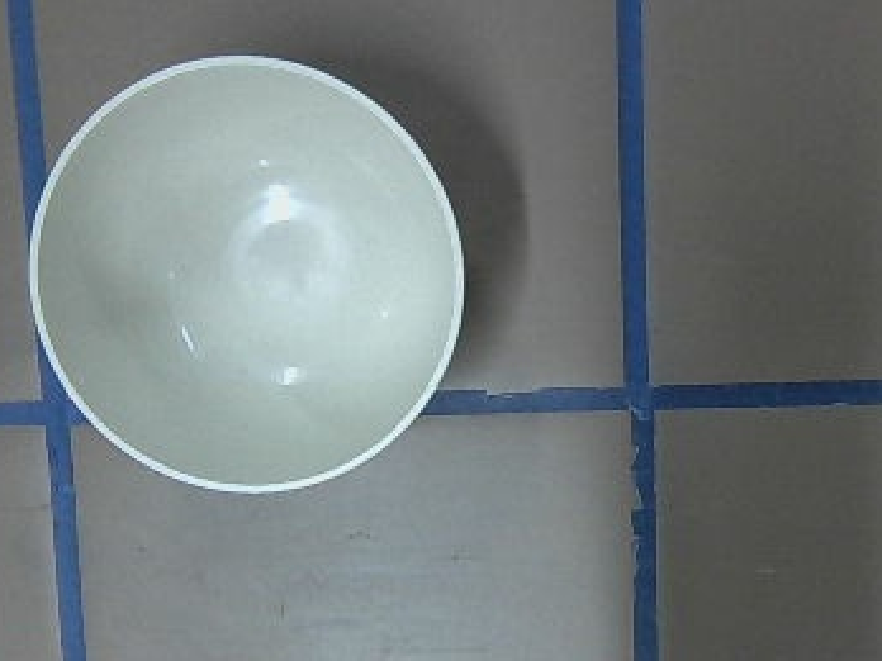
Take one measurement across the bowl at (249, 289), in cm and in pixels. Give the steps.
True size ≈ 15.6 cm
Opposite edges: (247, 56), (247, 492)
Size in pixels = 492 − 56 = 436 px
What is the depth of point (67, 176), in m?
0.407
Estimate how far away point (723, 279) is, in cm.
47.5
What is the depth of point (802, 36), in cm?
46.3
